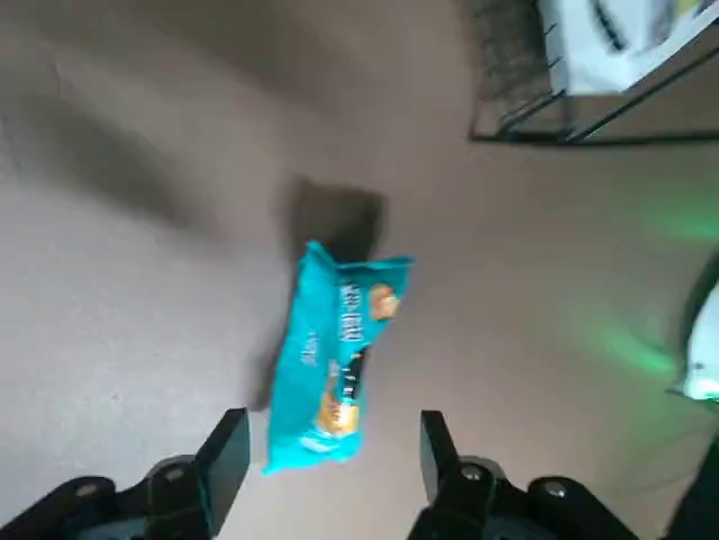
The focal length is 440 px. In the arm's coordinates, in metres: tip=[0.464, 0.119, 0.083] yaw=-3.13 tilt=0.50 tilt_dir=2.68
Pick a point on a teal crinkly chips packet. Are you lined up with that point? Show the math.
Teal crinkly chips packet: pixel (335, 356)
Where the gripper would land: (279, 336)
Offset right in the image ≈ 0.015 m
Offset up in the image ≈ 0.005 m (as if seen from straight overhead; perspective puts the point's pixel below the landing spot)
Image right, in the arm's axes = (cos(yaw), sin(yaw)) = (cos(-3.13), sin(-3.13)) = (-1.000, -0.012)
Image up, in the arm's axes = (-sin(yaw), cos(yaw)) = (0.012, -1.000)
Move = offset right * image right + offset up * image up = 0.015 * (-1.000, -0.012) + 0.005 * (0.012, -1.000) = (-0.015, -0.005) m
Target = tip + move = (0.464, 0.119) + (-0.015, -0.005) = (0.449, 0.114) m
Distance to move = sqrt((-0.015)^2 + (-0.005)^2) = 0.016 m
Lined up (within 0.02 m)? 0.016 < 0.02, so yes
